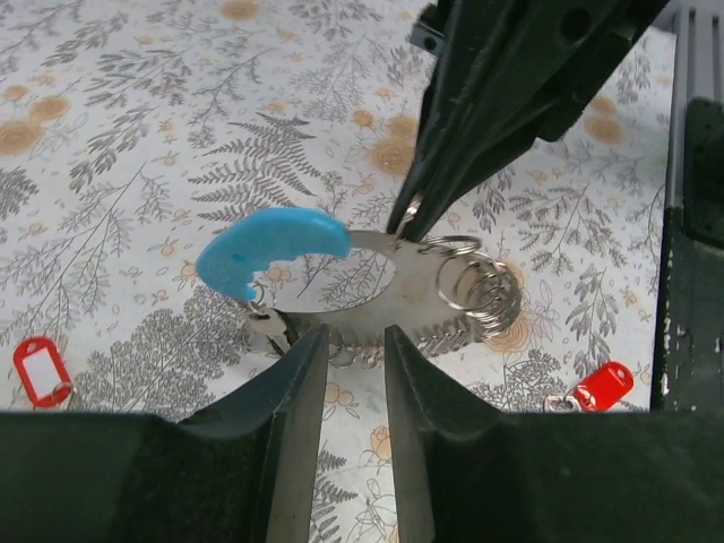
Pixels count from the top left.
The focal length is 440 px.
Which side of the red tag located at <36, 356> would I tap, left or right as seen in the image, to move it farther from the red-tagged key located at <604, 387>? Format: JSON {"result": "right"}
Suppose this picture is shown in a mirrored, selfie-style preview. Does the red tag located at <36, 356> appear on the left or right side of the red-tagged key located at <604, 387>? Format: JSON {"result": "right"}
